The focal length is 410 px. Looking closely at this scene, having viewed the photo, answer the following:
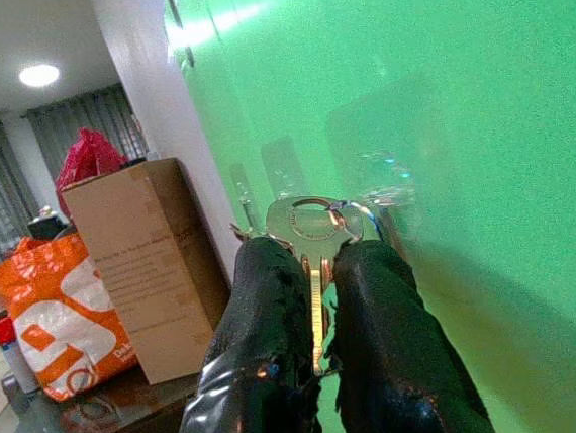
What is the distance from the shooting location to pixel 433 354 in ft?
0.222

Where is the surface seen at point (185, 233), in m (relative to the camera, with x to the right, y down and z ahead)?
(-0.186, 0.030, 0.738)

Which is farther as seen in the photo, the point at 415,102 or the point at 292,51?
the point at 292,51

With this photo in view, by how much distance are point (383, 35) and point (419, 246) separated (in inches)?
2.02

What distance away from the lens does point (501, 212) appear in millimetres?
77

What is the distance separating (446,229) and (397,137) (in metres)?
0.024

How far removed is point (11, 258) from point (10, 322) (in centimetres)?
14.2

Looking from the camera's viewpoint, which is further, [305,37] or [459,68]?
[305,37]

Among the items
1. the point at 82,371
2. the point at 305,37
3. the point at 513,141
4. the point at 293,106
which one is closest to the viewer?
the point at 513,141

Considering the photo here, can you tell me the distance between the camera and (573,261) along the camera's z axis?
2.62 inches

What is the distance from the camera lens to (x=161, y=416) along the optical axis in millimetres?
676

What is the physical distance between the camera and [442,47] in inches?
2.94

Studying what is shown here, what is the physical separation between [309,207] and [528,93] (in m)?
0.065

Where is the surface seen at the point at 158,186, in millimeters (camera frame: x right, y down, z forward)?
(-227, -52, 708)

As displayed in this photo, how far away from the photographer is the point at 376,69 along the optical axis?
0.095 meters

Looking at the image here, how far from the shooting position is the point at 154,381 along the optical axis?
29.63 inches

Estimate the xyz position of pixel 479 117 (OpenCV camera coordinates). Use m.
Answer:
(0.034, -0.018, 0.073)

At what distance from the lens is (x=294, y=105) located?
0.147 m

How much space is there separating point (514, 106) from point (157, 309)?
736 mm

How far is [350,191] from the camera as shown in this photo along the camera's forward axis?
132 millimetres

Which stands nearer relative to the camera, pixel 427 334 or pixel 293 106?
pixel 427 334

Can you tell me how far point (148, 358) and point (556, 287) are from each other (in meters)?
0.783

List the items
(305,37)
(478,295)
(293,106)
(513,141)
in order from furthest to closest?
(293,106) > (305,37) > (478,295) > (513,141)
